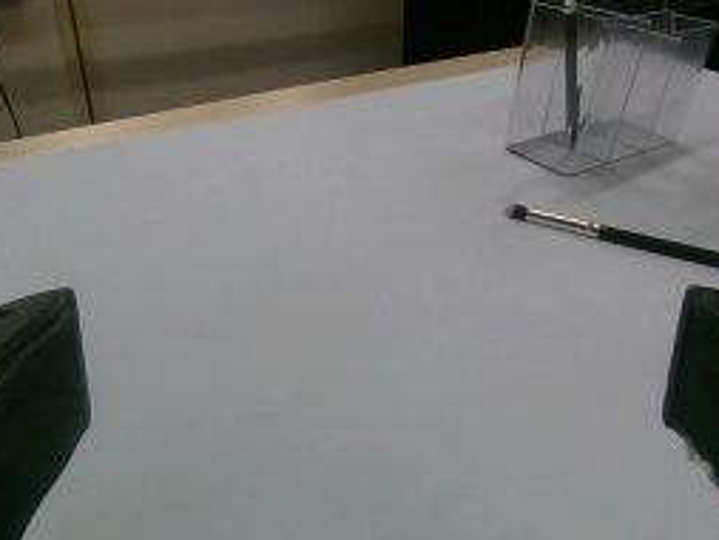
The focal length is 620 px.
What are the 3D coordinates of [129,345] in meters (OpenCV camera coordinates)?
(-0.098, 0.032, 0.254)

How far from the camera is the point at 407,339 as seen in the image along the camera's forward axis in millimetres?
270

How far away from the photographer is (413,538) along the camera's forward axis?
191 mm

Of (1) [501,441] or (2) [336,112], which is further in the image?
(2) [336,112]

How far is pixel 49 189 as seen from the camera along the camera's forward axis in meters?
0.36

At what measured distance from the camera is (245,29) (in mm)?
1585

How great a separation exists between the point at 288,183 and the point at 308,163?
1.27 inches

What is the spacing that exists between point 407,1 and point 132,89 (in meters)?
0.71

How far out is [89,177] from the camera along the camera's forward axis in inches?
14.92

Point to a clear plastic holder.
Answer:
(609, 81)

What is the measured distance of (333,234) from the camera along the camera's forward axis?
1.110 feet

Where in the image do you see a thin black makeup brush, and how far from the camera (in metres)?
(655, 243), 0.342 metres

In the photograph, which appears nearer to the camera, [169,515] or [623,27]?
[169,515]

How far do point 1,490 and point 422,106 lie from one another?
1.605 ft

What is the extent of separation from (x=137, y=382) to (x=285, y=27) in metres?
1.58

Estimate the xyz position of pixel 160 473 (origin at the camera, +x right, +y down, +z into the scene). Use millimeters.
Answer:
(-67, 69, 203)

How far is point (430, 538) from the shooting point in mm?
191

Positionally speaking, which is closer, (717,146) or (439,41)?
(717,146)

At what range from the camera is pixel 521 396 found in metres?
0.24
